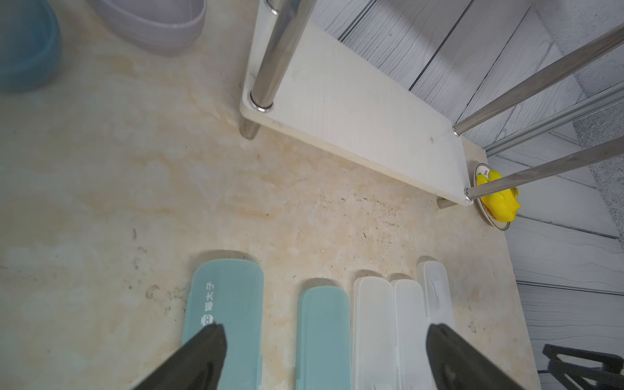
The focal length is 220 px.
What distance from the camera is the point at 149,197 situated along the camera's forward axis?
23.0 centimetres

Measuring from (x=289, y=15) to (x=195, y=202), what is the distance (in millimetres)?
199

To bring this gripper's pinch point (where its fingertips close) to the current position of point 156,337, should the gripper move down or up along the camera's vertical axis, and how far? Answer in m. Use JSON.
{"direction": "down", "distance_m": 0.064}

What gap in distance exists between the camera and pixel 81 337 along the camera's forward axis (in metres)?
0.181

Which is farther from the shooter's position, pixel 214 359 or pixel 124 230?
pixel 124 230

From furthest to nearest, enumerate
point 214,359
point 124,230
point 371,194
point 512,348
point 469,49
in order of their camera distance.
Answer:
point 512,348, point 469,49, point 371,194, point 124,230, point 214,359

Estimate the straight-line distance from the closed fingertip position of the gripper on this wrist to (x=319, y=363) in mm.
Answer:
213

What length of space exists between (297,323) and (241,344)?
0.072 m

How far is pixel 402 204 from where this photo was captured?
452mm

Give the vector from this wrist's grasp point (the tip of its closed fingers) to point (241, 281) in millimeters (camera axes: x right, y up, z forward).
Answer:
(-86, -27, 146)

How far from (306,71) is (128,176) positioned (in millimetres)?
249

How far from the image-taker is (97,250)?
199 millimetres

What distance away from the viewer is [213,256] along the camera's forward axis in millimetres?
248

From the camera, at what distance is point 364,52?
0.490 m

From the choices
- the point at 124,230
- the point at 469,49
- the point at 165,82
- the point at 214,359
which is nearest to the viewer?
the point at 214,359

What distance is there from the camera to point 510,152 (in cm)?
73.2

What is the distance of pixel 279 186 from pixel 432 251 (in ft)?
1.158

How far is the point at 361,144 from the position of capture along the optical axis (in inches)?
13.08

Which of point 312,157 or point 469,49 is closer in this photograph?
point 312,157

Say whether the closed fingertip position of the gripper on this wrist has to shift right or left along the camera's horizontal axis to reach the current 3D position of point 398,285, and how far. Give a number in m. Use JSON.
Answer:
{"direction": "right", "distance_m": 0.133}

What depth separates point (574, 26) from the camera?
0.447 m

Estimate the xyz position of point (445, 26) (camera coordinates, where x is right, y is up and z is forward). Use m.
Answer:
(0.257, 0.347, 0.448)

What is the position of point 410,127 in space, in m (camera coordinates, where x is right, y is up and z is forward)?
(0.174, 0.141, 0.418)

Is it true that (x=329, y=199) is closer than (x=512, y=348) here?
Yes

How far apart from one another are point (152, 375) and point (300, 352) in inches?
9.11

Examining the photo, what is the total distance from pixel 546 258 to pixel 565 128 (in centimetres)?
35.9

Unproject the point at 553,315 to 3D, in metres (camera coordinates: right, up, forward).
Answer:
(0.641, -0.277, 0.596)
